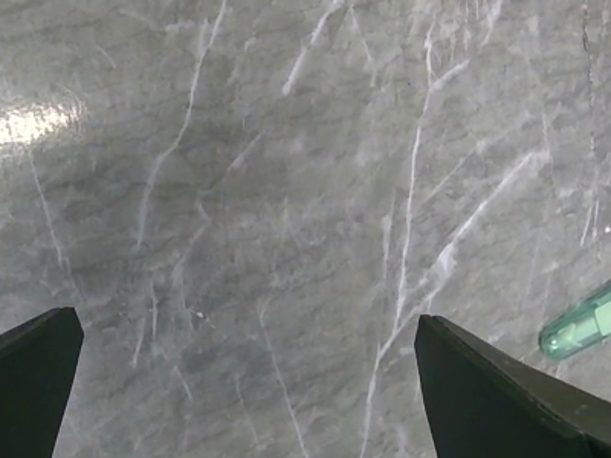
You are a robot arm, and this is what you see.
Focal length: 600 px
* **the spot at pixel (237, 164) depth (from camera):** 289 millimetres
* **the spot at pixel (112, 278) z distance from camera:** 272 millimetres
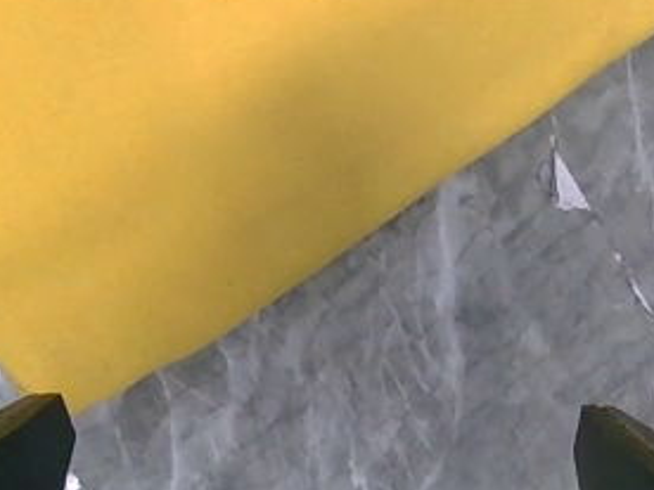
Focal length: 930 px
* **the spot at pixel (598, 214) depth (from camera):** 295 millimetres
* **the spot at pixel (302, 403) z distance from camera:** 280 millimetres
